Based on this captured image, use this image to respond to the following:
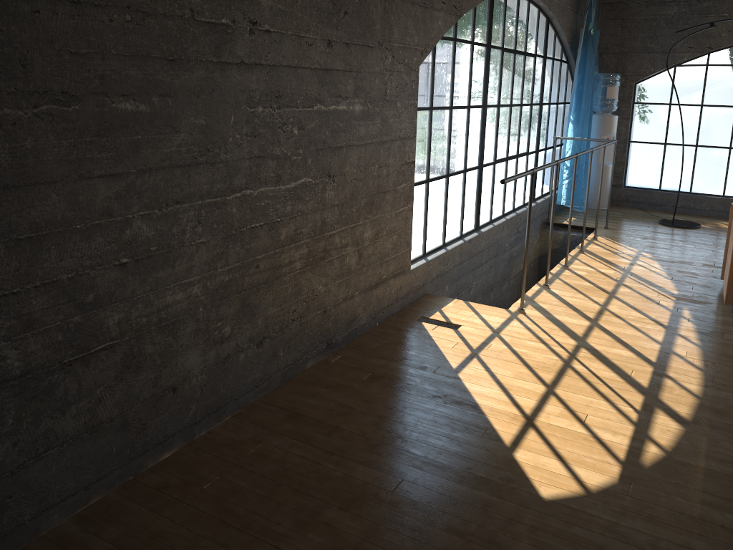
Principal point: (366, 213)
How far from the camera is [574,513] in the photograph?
1.94 m

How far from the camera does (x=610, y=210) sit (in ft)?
22.7

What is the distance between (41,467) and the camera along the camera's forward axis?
5.76 ft

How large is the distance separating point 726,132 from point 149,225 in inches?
826

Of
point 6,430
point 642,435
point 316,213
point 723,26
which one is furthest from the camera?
point 723,26

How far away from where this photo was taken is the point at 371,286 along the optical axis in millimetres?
3322

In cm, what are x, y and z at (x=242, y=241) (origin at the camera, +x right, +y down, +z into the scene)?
(-47, 11, 238)

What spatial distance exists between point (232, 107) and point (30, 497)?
1339mm

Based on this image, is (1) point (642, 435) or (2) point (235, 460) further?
(1) point (642, 435)

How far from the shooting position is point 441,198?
18.0 meters

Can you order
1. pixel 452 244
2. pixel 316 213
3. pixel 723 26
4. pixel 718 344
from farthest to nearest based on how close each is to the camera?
pixel 723 26 > pixel 452 244 > pixel 718 344 > pixel 316 213

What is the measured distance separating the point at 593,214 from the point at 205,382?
534cm

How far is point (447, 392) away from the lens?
2.69 meters

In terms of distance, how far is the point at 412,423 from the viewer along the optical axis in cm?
243

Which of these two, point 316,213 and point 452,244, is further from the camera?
point 452,244

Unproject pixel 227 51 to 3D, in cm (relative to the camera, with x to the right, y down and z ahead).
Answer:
(-48, -56, 219)

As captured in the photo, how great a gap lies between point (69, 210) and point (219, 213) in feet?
1.95

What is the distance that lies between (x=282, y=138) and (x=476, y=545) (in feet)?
5.15

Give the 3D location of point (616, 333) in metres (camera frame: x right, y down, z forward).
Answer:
(1.35, 0.64, 3.40)

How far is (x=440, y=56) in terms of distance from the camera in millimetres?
29166

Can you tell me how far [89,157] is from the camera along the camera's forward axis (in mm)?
1766

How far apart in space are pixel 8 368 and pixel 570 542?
1617 millimetres

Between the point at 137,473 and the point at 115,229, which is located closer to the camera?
the point at 115,229
